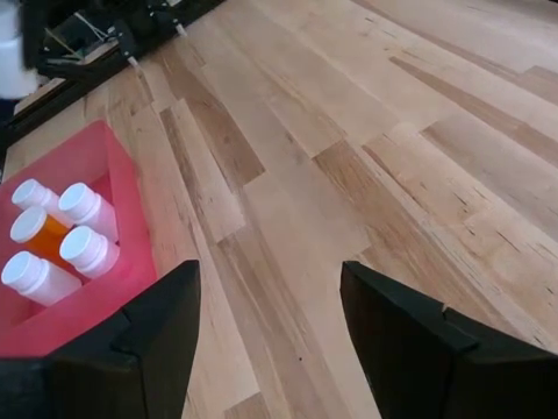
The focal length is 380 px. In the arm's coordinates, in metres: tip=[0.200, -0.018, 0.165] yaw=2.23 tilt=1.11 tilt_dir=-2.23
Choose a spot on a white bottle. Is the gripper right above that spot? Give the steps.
White bottle: pixel (41, 281)
Spot straight below the gripper: (387, 405)
Gap right in the image: about -0.287 m
Gap up in the image: about 0.126 m
Image right, in the arm's axes = (cos(yaw), sin(yaw)) = (cos(2.23), sin(2.23)) = (-0.612, 0.790)
Image up, in the arm's axes = (-sin(yaw), cos(yaw)) = (-0.790, -0.612)
Move = gap right * image right + gap up * image up = -0.287 * (-0.612, 0.790) + 0.126 * (-0.790, -0.612) = (0.076, -0.304) m
New position = tip + move = (0.200, -0.018) + (0.076, -0.304) = (0.276, -0.322) m
Distance to move = sqrt(0.076^2 + (-0.304)^2) = 0.313 m
Lined up (within 0.02 m)? 0.313 >= 0.02, so no
